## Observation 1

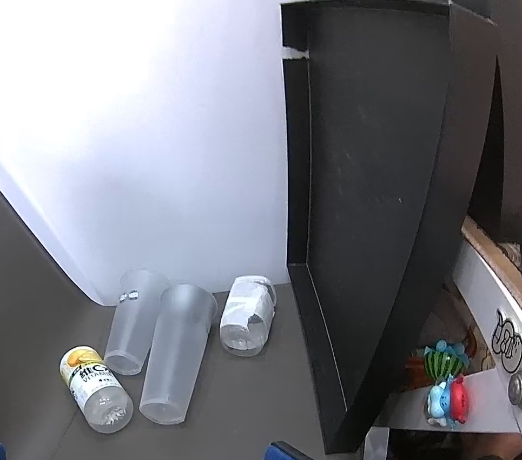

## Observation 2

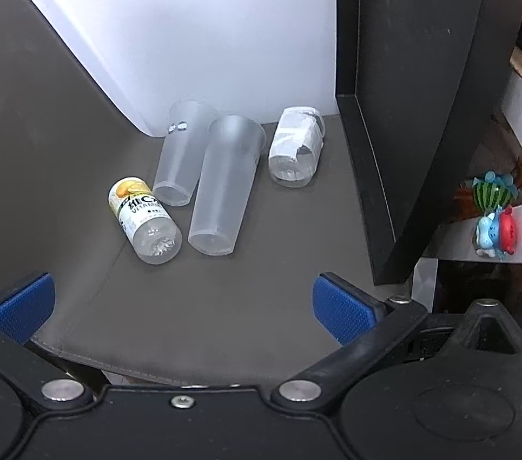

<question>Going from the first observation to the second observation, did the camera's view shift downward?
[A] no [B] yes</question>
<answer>[B]</answer>
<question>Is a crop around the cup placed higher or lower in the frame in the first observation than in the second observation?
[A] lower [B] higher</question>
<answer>[A]</answer>
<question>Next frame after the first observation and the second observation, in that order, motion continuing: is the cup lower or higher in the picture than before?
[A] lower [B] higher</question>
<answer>[B]</answer>
